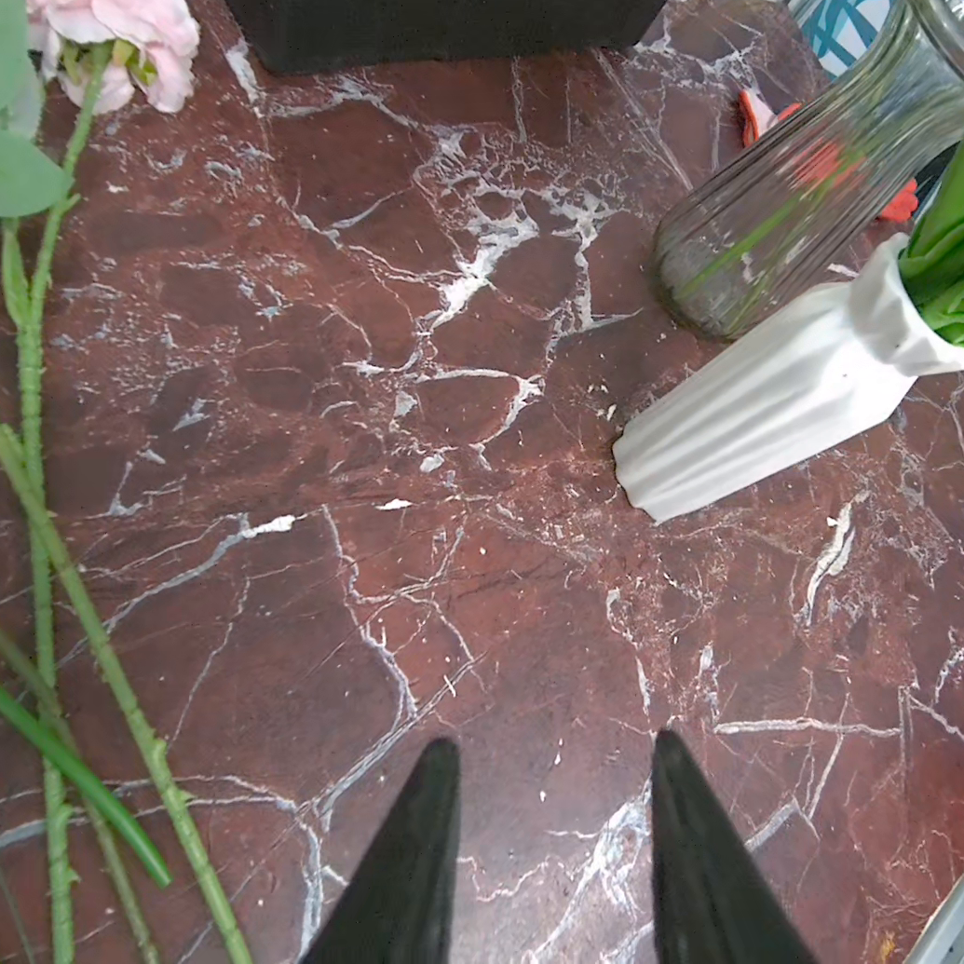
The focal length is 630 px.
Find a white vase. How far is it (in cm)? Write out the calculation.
Pixel: (811, 379)
Endpoints: (747, 334), (821, 451)
Apparent size = sqrt((821 - 747)**2 + (451 - 334)**2) = 138 px
Physical size ~ 5.6 cm
Depth = focal length * physical size / apparent size = 630 * 5.6 / 138 = 25.6 cm
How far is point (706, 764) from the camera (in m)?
0.318
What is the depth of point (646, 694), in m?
0.319
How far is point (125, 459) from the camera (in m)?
0.252
